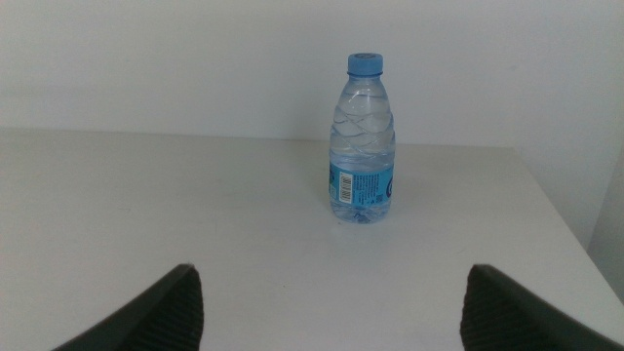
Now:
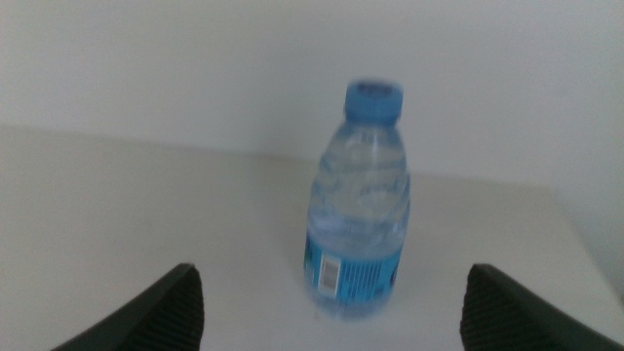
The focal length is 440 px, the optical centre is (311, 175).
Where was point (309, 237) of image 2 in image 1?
[331, 165]
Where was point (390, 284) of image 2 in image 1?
[387, 194]
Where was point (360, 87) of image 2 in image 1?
[355, 55]
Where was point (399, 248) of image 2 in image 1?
[390, 166]
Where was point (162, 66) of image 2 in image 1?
[215, 77]
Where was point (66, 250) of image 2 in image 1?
[165, 197]
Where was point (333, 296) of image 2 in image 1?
[350, 202]
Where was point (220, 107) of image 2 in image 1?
[259, 104]
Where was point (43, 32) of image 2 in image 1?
[129, 58]
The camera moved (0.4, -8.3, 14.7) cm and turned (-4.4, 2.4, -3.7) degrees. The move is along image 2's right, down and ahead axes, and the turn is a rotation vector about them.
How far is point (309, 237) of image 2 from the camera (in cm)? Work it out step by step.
Same point in image 1: (331, 165)
Lens distortion: small
Without the rotation = (331, 165) rotated by (4.4, -2.4, 3.7) degrees = (314, 132)
Parallax in y = 132 - 237 = -105 px
Pixels from centre = 132 - 175 = -43 px
Depth = (focal length * move down - pixels from centre * move ahead) / parallax = (440 * (-8.3) - (-43) * 14.7) / (-105) = (-3652 - (-632.1)) / (-105) = -3019.9 / (-105) = 28.8 cm
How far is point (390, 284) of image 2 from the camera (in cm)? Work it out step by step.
Same point in image 1: (387, 194)
Lens distortion: small
Without the rotation = (387, 194) rotated by (4.4, -2.4, 3.7) degrees = (368, 164)
Parallax in y = 164 - 284 = -120 px
Pixels from centre = 164 - 175 = -11 px
Depth = (focal length * move down - pixels from centre * move ahead) / parallax = (440 * (-8.3) - (-11) * 14.7) / (-120) = (-3652 - (-161.7)) / (-120) = -3490.3 / (-120) = 29.1 cm
